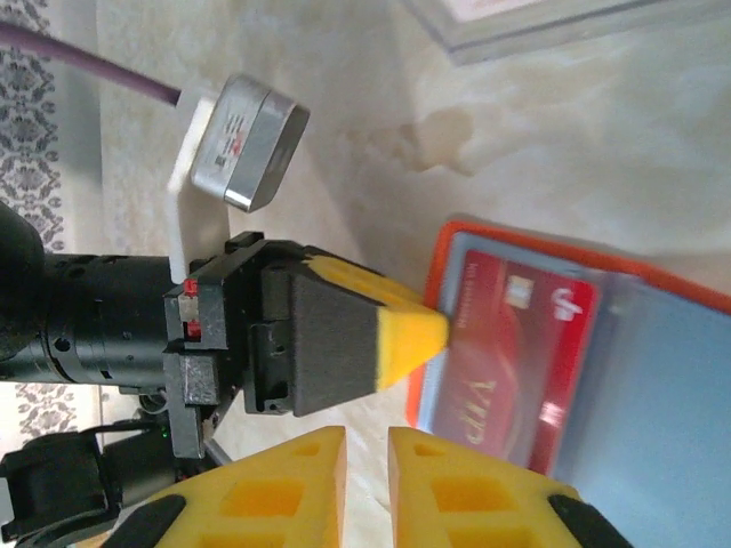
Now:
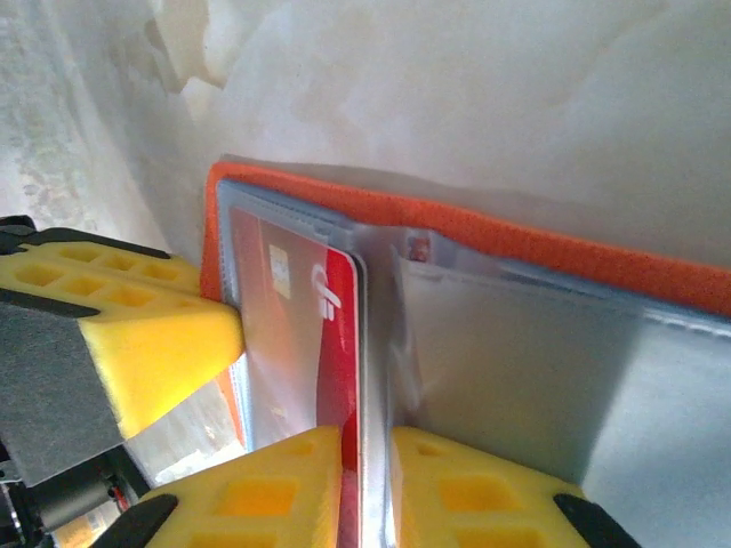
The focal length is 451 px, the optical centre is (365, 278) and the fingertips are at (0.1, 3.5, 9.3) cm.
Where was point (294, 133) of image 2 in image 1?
[529, 212]
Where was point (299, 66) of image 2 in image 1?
[547, 178]
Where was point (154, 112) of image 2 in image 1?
[386, 178]
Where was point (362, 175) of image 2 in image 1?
[582, 242]
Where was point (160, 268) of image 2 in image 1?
[386, 283]
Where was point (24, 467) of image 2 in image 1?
[302, 401]
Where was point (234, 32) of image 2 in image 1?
[492, 148]
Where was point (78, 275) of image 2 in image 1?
[352, 280]
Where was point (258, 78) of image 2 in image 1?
[507, 177]
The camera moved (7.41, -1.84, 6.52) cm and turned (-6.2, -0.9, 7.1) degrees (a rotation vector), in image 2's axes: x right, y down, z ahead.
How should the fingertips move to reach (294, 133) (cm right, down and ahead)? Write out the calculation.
Match in image 1: (529, 212)
Lens distortion: small
Without the rotation = (529, 212) rotated by (6.2, 0.9, -7.1) degrees = (528, 140)
Disparity in x = 528 - 294 = 234 px
Pixels from centre = 528 - 365 = 163 px
Depth = (focal length * move right - pixels from centre * move ahead) / disparity = (451 * 7.41 - 163 * 6.52) / 234 = (3341.91 - 1062.76) / 234 = 2279.15 / 234 = 9.7 cm
Right of the camera = (x - centre x) * depth / focal length = (294 - 365) * 9.7 / 451 = -1.5 cm
Down from the camera = (y - centre y) * depth / focal length = (133 - 278) * 9.7 / 451 = -3.1 cm
From the fingertips = (right, down, depth) - fingertips = (-1.5, -3.1, 9.7) - (0.1, 3.5, 9.3) = (-1.6, -6.6, 0.4) cm
Between the fingers? no
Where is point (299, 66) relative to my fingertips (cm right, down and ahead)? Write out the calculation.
Match in image 1: (547, 178)
Lens distortion: small
Without the rotation = (547, 178) rotated by (6.2, 0.9, -7.1) degrees = (544, 101)
Disparity in x = 544 - 299 = 245 px
Pixels from centre = 544 - 365 = 179 px
Depth = (focal length * move right - pixels from centre * move ahead) / disparity = (451 * 7.41 - 179 * 6.52) / 245 = (3341.91 - 1167.08) / 245 = 2174.83 / 245 = 8.9 cm
Right of the camera = (x - centre x) * depth / focal length = (299 - 365) * 8.9 / 451 = -1.3 cm
Down from the camera = (y - centre y) * depth / focal length = (66 - 278) * 8.9 / 451 = -4.2 cm
From the fingertips = (right, down, depth) - fingertips = (-1.3, -4.2, 8.9) - (0.1, 3.5, 9.3) = (-1.4, -7.7, -0.4) cm
Between the fingers? no
